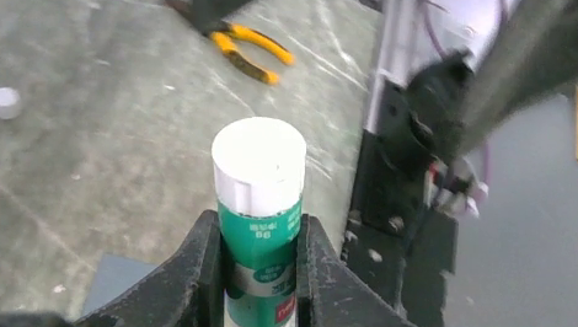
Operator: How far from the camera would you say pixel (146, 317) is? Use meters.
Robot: 0.079 meters.
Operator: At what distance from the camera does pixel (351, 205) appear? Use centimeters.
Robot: 54.8 centimeters.
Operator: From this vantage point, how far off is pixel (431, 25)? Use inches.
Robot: 29.5 inches.
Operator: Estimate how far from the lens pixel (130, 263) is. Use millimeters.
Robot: 439 millimeters.
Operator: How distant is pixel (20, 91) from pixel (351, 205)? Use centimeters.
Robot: 33.4 centimeters.
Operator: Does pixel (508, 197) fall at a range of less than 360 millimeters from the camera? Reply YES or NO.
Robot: NO.
